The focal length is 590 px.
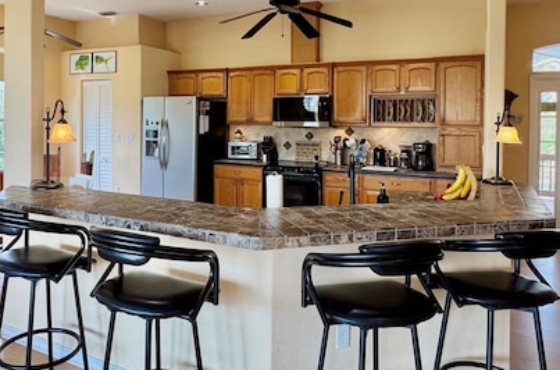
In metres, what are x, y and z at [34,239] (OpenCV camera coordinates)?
(-1.47, 0.33, 3.46)

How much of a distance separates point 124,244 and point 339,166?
204 inches

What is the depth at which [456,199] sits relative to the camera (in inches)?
137

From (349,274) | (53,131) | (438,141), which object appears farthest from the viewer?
(438,141)

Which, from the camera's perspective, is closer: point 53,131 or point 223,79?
point 53,131

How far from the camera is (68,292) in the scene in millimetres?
3253

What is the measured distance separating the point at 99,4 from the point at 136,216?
5661 millimetres

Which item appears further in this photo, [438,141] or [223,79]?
[223,79]

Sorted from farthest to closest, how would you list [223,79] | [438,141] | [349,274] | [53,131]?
[223,79]
[438,141]
[53,131]
[349,274]

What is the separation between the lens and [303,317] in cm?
253

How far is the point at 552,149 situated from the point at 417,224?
574 cm

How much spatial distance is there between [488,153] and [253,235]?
265 centimetres

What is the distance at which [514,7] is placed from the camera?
7451mm

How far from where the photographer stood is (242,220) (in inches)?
100

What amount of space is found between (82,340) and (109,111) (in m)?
5.82

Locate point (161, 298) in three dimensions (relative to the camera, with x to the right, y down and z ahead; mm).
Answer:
(-448, 430, 2205)

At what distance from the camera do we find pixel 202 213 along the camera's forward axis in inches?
108

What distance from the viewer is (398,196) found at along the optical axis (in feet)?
14.1

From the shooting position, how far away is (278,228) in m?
2.37

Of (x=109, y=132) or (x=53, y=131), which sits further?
(x=109, y=132)

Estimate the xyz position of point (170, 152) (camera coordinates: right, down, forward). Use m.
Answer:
(-1.44, -0.42, 7.71)

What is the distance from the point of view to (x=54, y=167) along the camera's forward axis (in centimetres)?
653

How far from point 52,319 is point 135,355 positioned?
68 centimetres
